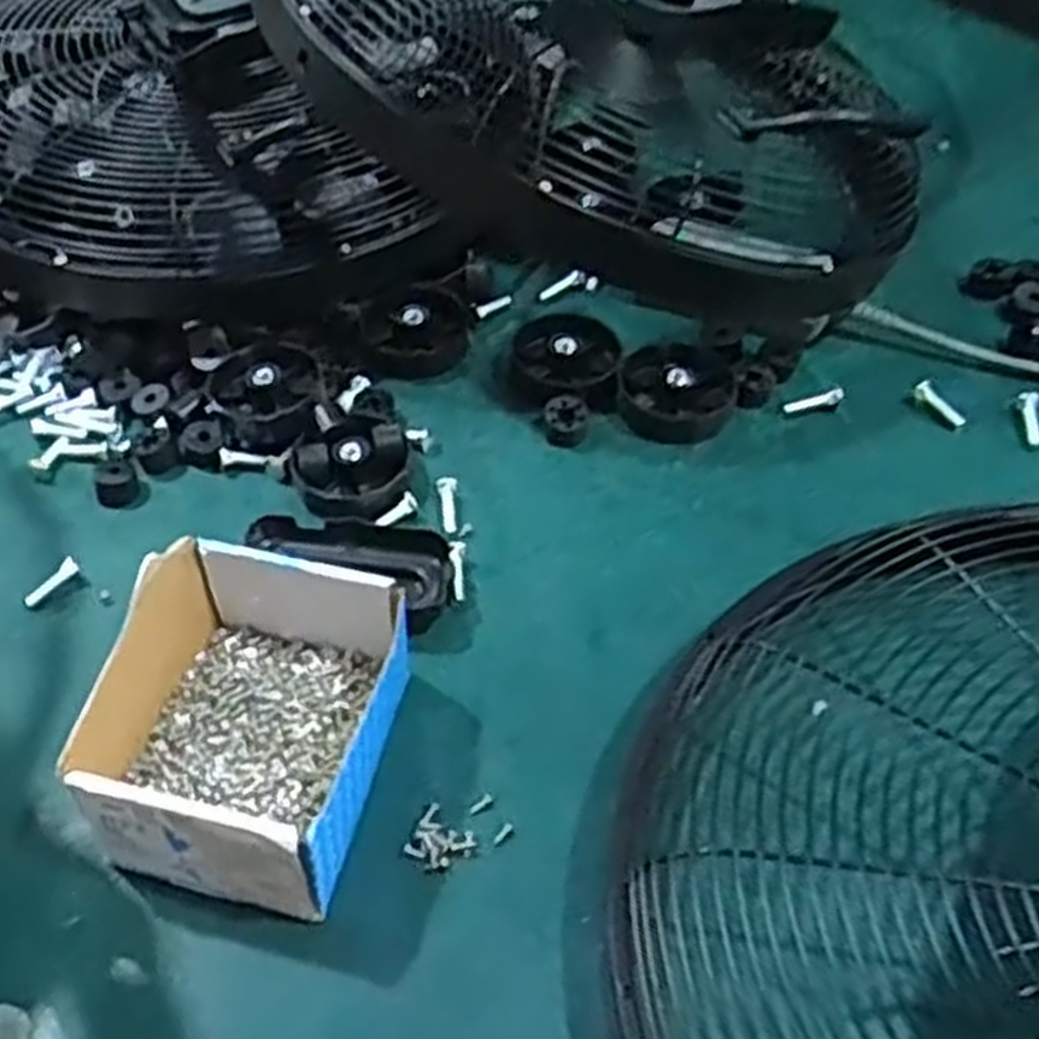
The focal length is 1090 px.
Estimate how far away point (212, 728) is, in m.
0.45
